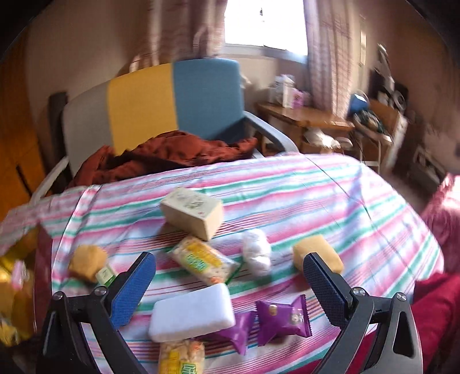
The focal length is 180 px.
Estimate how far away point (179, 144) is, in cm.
54.8
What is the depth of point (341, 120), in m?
0.953
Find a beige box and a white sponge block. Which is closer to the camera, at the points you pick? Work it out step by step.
Beige box: at (190, 211), depth ≈ 27.2 cm
White sponge block: at (195, 313), depth ≈ 15.3 cm
Compare the depths: 15.3 < 27.2
Closer to the camera: white sponge block
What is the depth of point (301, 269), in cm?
22.7
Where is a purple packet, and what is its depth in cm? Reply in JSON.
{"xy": [278, 320], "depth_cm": 15.8}
